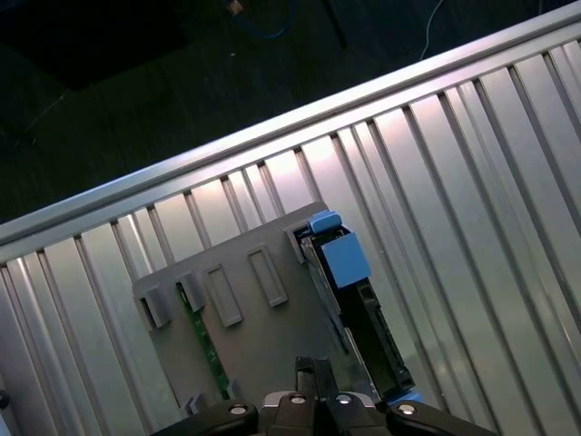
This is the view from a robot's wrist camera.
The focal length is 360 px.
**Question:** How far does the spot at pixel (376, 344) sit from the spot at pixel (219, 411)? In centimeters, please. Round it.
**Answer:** 12

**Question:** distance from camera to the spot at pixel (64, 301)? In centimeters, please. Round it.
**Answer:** 35

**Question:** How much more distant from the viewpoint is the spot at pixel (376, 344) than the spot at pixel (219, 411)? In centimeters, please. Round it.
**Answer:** 10

